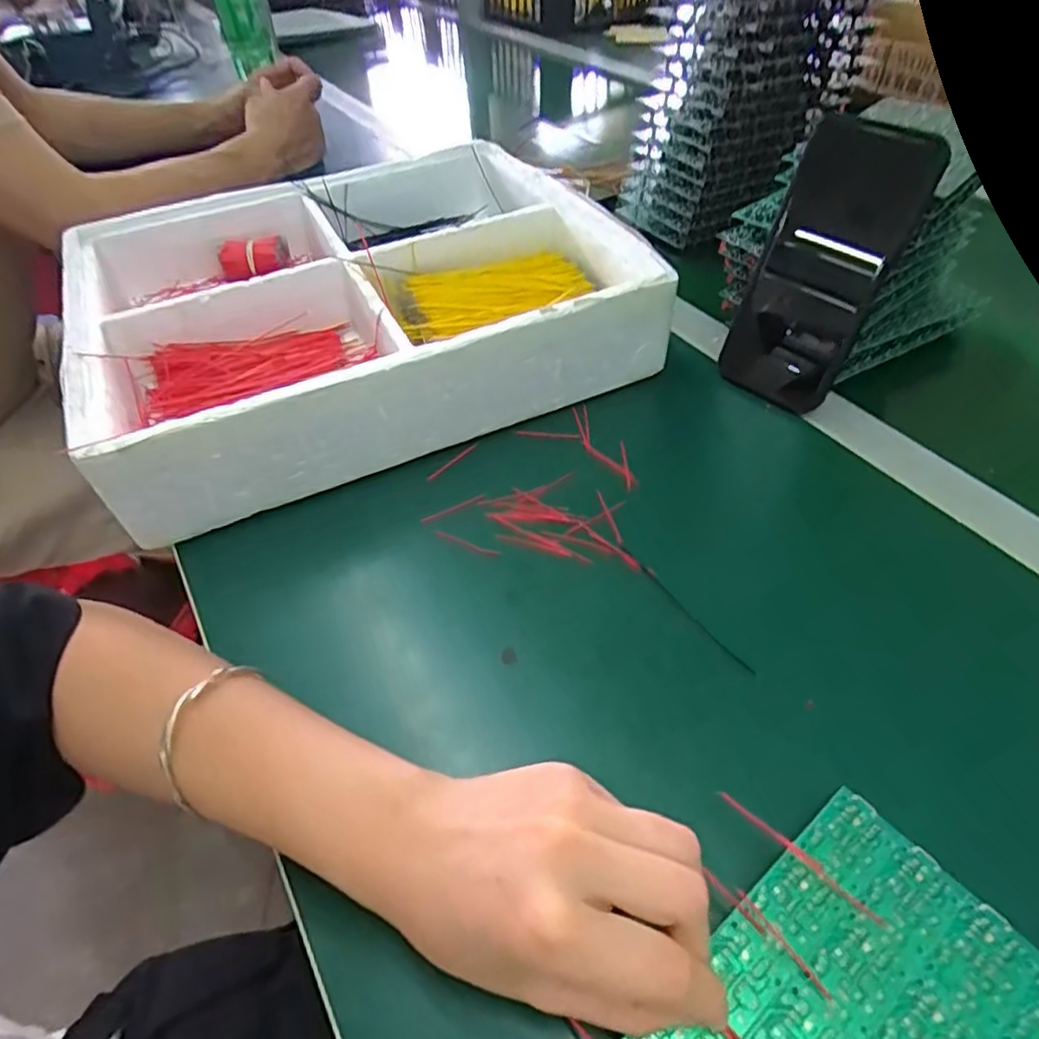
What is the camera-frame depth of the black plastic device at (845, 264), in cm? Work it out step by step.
Edges: (888, 124), (768, 401)
Actual size across the view ≈ 19.2 cm
Size in the image = sqrt((888 - 768)^2 + (401 - 124)^2) = 302 px
Focal length ≈ 650 px
Depth = focal length * actual size / size in the image = 650 * 19.2 / 302 = 41.3 cm
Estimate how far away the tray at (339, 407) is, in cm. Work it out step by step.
Edges: (69, 450), (652, 247)
Actual size across the view ≈ 48.0 cm
Size in the image = sqrt((652 - 69)^2 + (450 - 247)^2) = 617 px
Depth = focal length * actual size / size in the image = 650 * 48.0 / 617 = 50.6 cm
